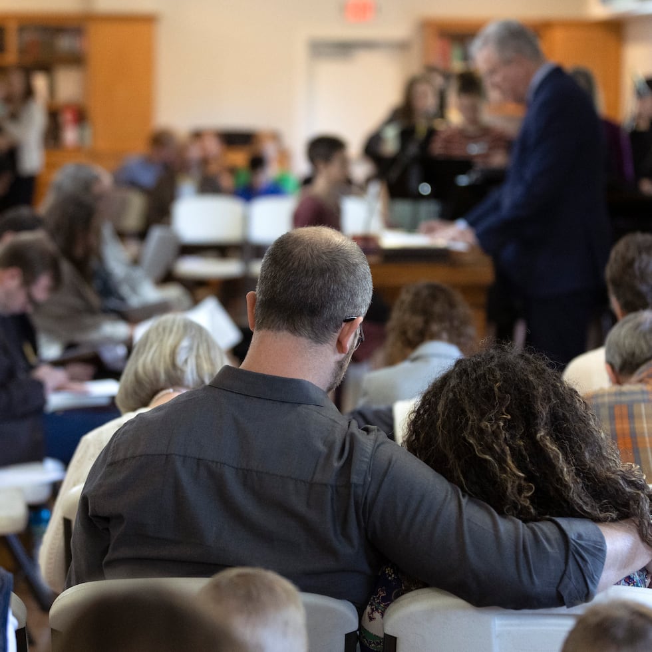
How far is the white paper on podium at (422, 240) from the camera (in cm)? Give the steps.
Endpoints: (378, 242), (463, 243)
Actual size: about 34.1 cm
Apparent size = sqrt((463 - 378)^2 + (243 - 242)^2) = 85 px
Focal length: about 1930 px
Distance = focal length * actual size / apparent size = 1930 * 34.1 / 85 = 774.3 cm
